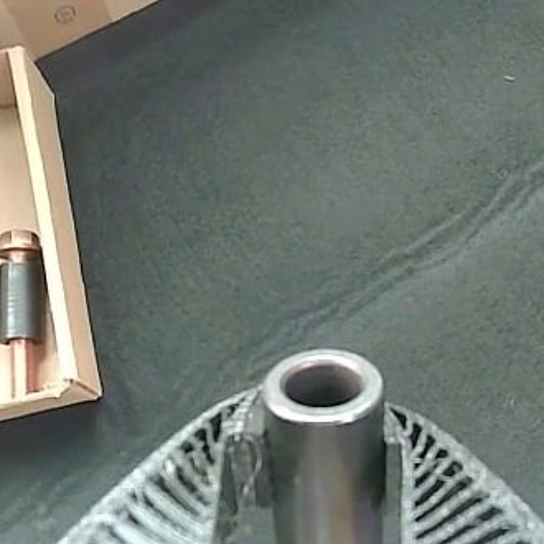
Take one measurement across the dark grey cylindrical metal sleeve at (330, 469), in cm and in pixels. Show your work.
Actual span: about 1.8 cm
Edges: (271, 471), (385, 468)
Apparent span = sqrt((385 - 271)^2 + (471 - 468)^2) = 114 px
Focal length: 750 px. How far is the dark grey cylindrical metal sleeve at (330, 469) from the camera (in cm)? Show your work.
Distance = focal length * actual span / apparent span = 750 * 1.8 / 114 = 11.8 cm
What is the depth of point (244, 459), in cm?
11.7
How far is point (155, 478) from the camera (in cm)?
10.5
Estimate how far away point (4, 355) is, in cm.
32.3
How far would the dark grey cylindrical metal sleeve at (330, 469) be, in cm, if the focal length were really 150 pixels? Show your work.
Distance = focal length * actual span / apparent span = 150 * 1.8 / 114 = 2.4 cm
